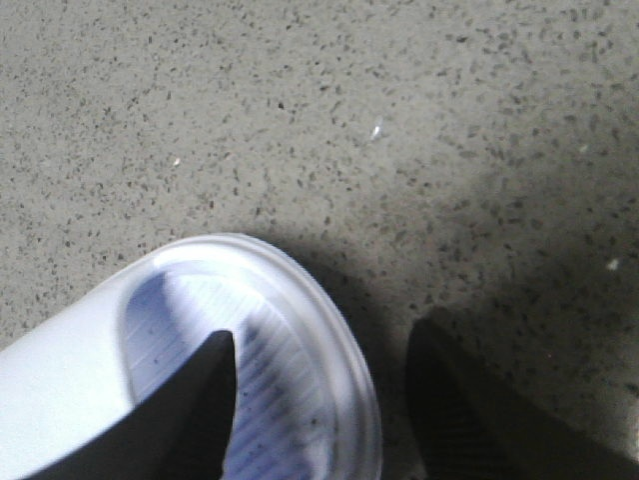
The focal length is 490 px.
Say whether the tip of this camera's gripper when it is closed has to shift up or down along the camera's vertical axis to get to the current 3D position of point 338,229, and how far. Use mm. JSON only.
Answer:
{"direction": "up", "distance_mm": 32}

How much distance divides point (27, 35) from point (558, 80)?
25.0 centimetres

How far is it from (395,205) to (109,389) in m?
0.088

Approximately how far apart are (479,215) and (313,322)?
2.09 inches

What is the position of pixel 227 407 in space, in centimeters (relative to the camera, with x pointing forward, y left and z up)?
(10.1, 2.0, -3.6)

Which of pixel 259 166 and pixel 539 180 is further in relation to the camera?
pixel 259 166

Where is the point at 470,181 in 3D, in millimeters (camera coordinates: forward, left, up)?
(133, -40, 13)

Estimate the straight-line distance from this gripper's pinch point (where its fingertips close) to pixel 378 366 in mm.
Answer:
21

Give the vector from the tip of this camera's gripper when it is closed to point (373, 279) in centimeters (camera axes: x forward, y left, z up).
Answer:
(2.1, -1.4, 1.8)

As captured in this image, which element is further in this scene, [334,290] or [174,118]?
[174,118]

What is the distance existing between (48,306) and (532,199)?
180mm

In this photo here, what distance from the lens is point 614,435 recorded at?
0.347 ft

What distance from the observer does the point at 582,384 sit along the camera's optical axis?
4.36 inches

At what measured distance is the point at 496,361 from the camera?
120mm

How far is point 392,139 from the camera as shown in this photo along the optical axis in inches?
5.75

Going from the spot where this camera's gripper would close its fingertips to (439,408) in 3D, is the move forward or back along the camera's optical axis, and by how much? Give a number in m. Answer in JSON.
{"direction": "back", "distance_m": 0.025}

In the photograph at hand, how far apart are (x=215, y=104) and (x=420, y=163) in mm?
84

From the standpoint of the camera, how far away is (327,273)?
0.145 meters

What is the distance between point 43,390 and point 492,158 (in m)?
0.130

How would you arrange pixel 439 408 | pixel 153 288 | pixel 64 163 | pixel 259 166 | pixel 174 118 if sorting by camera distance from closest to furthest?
1. pixel 439 408
2. pixel 153 288
3. pixel 259 166
4. pixel 174 118
5. pixel 64 163

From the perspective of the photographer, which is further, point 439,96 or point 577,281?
point 439,96

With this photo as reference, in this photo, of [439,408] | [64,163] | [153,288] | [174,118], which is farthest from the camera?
[64,163]

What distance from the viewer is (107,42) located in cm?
21.8

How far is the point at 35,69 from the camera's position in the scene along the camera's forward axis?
0.238 m

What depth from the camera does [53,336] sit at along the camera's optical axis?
133mm

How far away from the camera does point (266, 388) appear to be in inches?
4.94

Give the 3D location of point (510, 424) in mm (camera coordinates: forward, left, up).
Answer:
(73, -28, -29)
